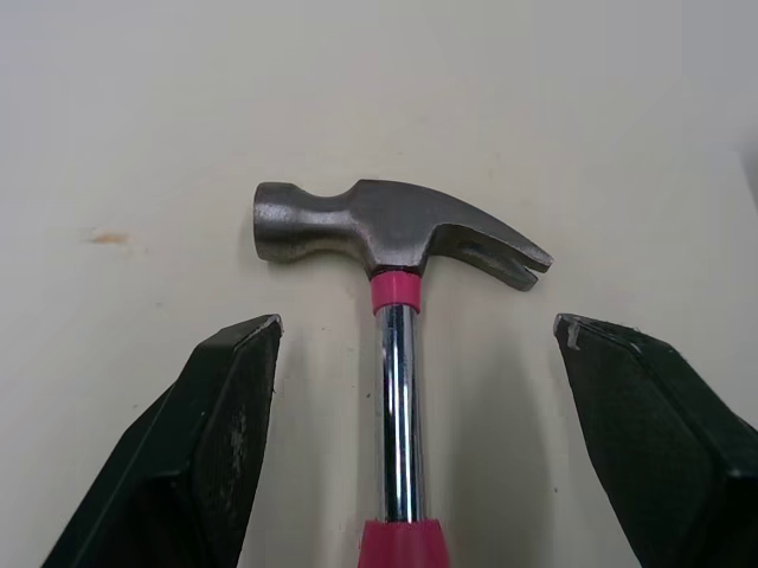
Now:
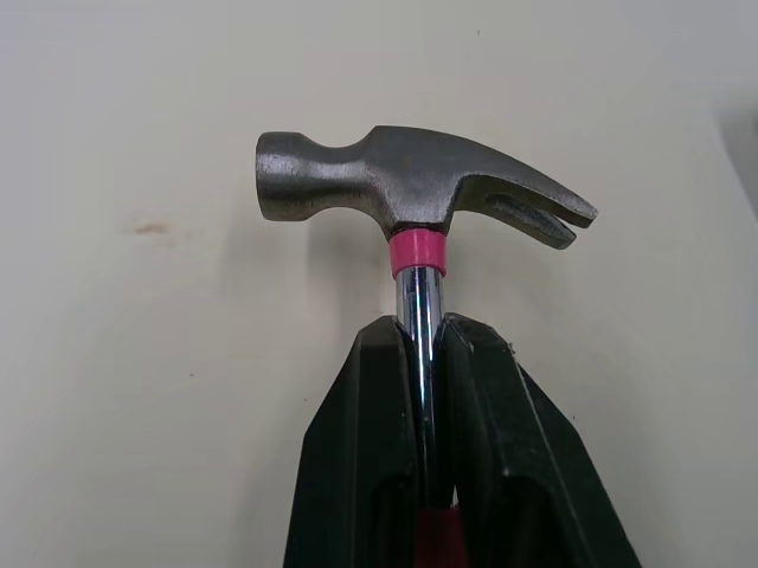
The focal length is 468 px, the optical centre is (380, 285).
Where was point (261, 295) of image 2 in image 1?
[222, 312]
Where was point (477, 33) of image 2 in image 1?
[495, 31]
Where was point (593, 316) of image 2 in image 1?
hidden
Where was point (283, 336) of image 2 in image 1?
hidden
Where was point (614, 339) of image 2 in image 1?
hidden
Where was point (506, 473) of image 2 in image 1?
on the gripper
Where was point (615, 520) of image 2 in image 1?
on the gripper
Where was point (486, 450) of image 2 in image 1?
on the gripper
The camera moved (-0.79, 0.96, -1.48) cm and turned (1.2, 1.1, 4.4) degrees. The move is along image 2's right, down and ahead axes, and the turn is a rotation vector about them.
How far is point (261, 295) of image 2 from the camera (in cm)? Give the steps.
Same point in image 1: (222, 312)
Lens distortion: small
With the camera's turn undone = (222, 312) rotated by (-1.2, -1.1, -4.4) degrees = (215, 335)
Disparity in x = 215 - 261 = -46 px
Pixels from centre = 215 - 380 = -165 px
Depth = (focal length * move right - pixels from centre * move ahead) / disparity = (468 * (-0.79) - (-165) * (-1.48)) / (-46) = (-369.72 - 244.2) / (-46) = -613.92 / (-46) = 13.3 cm
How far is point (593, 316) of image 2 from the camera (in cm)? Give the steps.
Same point in image 1: hidden, so can't triangulate
Depth ~ 12.7 cm
